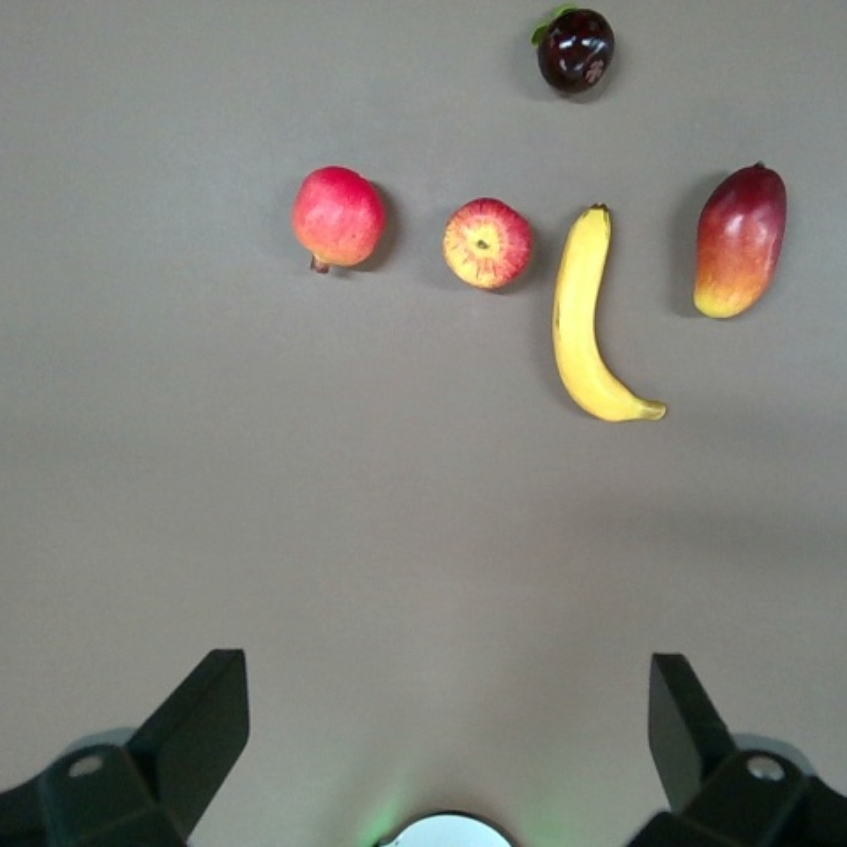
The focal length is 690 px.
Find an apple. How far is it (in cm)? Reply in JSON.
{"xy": [487, 244], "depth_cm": 54.8}
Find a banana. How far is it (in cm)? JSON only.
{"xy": [588, 316], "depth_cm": 58.1}
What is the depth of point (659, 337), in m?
0.612
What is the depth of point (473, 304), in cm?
62.1
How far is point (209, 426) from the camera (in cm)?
66.4
